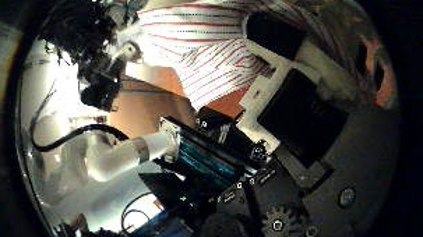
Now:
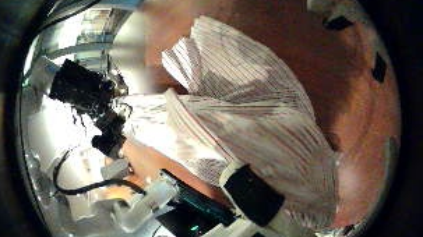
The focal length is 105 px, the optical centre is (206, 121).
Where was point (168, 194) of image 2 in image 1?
[165, 143]
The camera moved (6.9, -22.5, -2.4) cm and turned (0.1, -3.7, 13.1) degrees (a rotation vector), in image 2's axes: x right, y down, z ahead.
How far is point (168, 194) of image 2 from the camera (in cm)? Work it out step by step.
Same point in image 1: (165, 143)
Lens distortion: too large to triangulate
Depth ~ 41.3 cm
